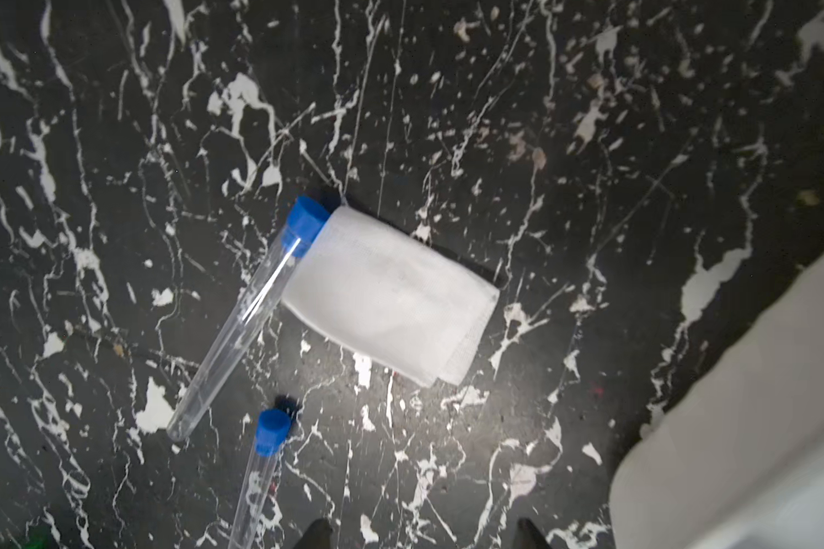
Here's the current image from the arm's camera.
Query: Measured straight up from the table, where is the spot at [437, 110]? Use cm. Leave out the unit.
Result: 0.0
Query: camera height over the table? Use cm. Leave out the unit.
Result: 15.2
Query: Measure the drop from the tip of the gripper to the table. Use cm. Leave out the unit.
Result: 8.3
